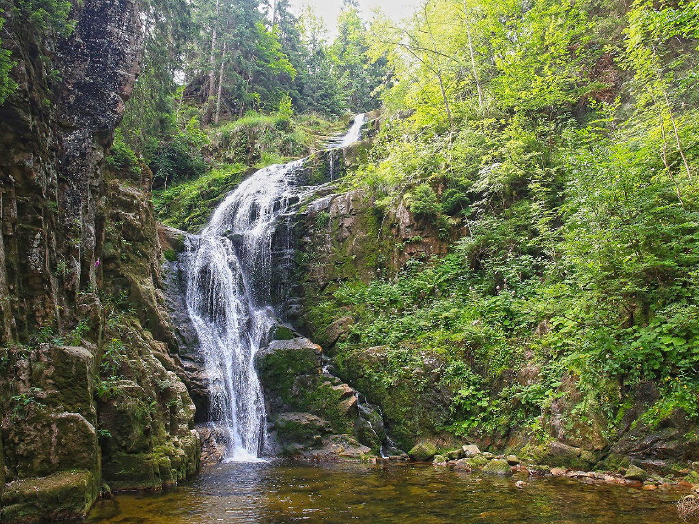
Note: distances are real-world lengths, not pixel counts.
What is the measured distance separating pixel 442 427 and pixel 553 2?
15489mm

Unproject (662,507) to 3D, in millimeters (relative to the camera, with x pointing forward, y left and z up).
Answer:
(5178, -3892, -3049)

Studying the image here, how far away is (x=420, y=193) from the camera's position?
14.5 meters

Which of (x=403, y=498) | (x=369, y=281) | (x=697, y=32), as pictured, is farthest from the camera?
(x=369, y=281)

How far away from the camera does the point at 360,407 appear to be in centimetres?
1131

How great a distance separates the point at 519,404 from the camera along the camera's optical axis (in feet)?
30.3

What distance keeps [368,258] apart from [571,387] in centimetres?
867

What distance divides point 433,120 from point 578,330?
34.7ft

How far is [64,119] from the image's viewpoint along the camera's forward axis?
8.35 m

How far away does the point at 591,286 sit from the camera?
305 inches

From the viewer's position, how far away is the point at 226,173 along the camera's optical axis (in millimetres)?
23853

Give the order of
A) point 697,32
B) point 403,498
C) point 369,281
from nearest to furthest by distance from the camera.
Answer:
point 403,498 < point 697,32 < point 369,281

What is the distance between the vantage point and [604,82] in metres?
14.3

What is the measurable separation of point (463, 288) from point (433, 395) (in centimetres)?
362

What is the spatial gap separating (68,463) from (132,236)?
7440mm

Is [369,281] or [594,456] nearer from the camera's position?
[594,456]

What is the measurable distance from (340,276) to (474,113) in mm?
8049

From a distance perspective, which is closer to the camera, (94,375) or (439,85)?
(94,375)

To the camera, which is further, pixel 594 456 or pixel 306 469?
pixel 306 469

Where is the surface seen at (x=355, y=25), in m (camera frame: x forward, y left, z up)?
(45.85, -0.70, 26.21)

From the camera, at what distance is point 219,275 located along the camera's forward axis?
15402 mm

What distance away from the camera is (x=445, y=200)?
14830 millimetres

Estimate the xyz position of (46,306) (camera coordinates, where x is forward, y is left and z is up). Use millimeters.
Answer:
(6838, 5029, -739)
